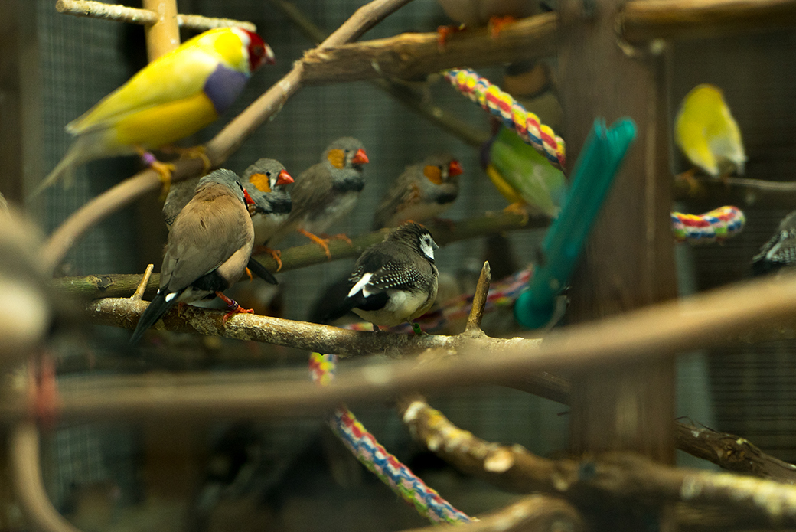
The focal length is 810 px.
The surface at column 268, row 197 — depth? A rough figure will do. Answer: ~37 cm.
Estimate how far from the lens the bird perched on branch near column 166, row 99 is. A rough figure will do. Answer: ~38 cm.
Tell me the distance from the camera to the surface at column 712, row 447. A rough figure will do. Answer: ~38 cm.
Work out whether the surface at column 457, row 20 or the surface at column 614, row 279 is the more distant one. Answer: The surface at column 457, row 20.
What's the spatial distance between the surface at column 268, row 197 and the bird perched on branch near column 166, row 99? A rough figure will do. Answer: ~7 cm.
